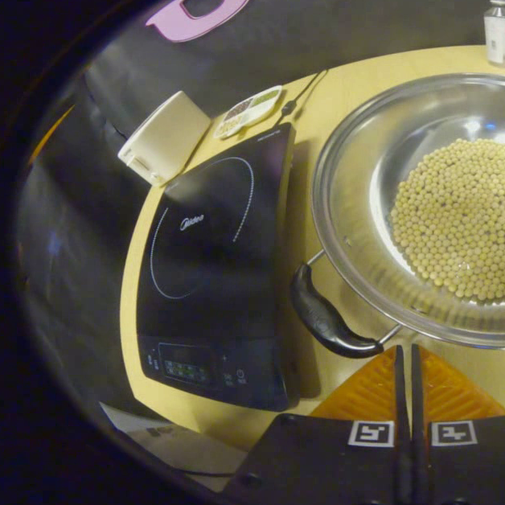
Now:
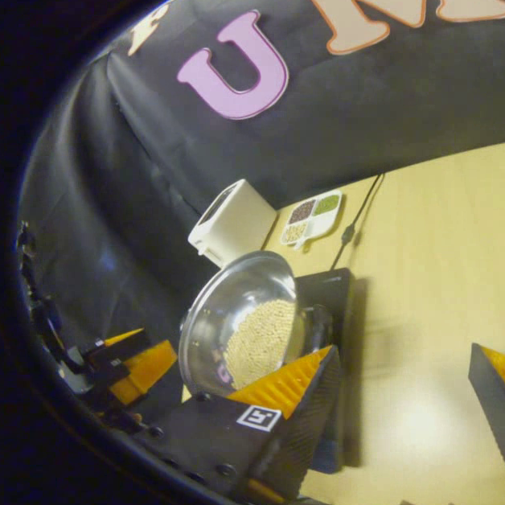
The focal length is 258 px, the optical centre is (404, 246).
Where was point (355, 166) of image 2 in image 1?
[298, 65]
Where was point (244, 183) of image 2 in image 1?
[180, 95]
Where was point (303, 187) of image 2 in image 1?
[242, 91]
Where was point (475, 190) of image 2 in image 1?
[424, 73]
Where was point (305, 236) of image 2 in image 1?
[241, 124]
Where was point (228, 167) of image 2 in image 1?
[167, 86]
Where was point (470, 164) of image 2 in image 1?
[417, 59]
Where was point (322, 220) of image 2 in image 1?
[259, 109]
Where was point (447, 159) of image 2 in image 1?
[394, 57]
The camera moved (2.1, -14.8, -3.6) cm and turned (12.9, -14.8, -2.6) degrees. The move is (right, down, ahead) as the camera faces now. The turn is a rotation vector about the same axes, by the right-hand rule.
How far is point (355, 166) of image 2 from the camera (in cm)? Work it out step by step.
Same point in image 1: (298, 65)
Lens distortion: too large to triangulate
Depth by eye ≈ 58.4 cm
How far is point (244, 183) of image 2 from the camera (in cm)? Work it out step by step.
Same point in image 1: (180, 95)
Lens distortion: too large to triangulate
Depth by eye ≈ 53.5 cm
